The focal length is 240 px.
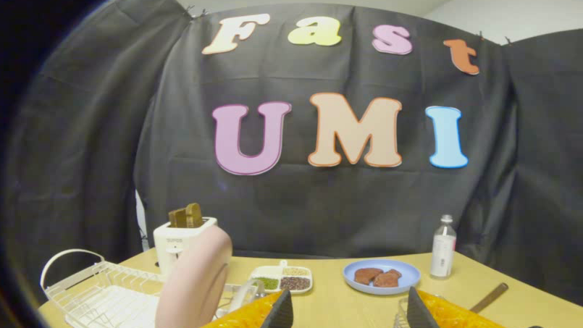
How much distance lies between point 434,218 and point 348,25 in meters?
1.05

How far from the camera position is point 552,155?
21.21 inches

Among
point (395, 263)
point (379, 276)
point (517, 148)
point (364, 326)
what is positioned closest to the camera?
point (364, 326)

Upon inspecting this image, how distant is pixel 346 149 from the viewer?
851mm

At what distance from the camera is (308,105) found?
863 millimetres

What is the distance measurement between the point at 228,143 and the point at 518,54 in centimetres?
155.2

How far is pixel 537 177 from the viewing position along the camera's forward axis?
0.62 m

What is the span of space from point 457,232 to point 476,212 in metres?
0.15

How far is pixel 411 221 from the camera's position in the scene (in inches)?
31.45

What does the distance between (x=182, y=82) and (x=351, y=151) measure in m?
0.79

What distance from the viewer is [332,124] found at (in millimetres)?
860

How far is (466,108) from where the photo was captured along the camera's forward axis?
84.1cm

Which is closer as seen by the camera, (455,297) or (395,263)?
(455,297)

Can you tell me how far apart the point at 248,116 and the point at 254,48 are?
1.193ft

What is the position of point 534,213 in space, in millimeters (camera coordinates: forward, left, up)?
(595, -1037, -200)

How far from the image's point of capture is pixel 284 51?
2.896ft

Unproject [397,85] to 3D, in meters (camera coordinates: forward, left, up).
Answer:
(0.862, -0.407, 0.389)

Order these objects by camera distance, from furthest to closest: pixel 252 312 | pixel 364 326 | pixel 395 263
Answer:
1. pixel 395 263
2. pixel 364 326
3. pixel 252 312

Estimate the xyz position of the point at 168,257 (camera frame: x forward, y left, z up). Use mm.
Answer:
(421, 279, -203)

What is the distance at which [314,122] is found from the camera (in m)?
0.86

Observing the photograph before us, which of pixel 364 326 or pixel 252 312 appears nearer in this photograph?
pixel 252 312

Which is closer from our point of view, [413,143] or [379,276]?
[379,276]

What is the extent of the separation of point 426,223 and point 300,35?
1053mm
